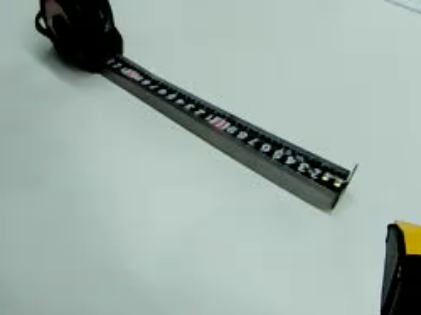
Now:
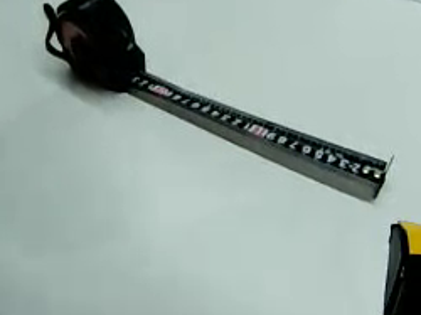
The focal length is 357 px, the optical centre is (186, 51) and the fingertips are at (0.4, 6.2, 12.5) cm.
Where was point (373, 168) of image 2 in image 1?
[334, 176]
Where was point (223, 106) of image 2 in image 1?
[189, 95]
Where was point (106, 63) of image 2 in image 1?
[83, 43]
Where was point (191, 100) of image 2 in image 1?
[159, 86]
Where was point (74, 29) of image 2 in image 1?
[56, 7]
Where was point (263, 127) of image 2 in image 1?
[225, 120]
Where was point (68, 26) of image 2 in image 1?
[50, 3]
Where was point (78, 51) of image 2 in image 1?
[58, 29]
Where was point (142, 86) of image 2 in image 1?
[115, 69]
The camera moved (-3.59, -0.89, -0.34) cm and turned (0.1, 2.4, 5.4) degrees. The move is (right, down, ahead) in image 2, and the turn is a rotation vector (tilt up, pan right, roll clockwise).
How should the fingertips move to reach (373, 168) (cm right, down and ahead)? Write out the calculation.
Match in image 1: (334, 176)
Lens distortion: too large to triangulate
Estimated depth: about 21.5 cm
Right of the camera: about 13.0 cm
Down from the camera: about 8.1 cm
Offset = (right, down, depth) - fingertips = (13.0, 8.1, 21.5) - (0.4, 6.2, 12.5) = (12.6, 1.9, 9.0) cm
Between the fingers? no
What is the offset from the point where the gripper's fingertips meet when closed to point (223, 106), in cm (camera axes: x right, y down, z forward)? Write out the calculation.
Match in image 1: (189, 95)
Lens distortion: small
Corrected for the turn = (189, 95) rotated by (-0.1, -2.4, -5.4) degrees = (178, 96)
Parallax in x = 178 - 223 = -45 px
Pixels from centre = 178 - 186 = -8 px
Depth = (focal length * move right - pixels from centre * move ahead) / parallax = (357 * (-3.59) - (-8) * (-0.34)) / (-45) = (-1281.63 - 2.72) / (-45) = -1284.35 / (-45) = 28.5 cm
Right of the camera = (x - centre x) * depth / focal length = (223 - 186) * 28.5 / 357 = 3.0 cm
Down from the camera = (y - centre y) * depth / focal length = (106 - 51) * 28.5 / 357 = 4.4 cm
Offset = (right, down, depth) - fingertips = (3.0, 4.4, 28.5) - (0.4, 6.2, 12.5) = (2.6, -1.8, 16.0) cm
Between the fingers? no
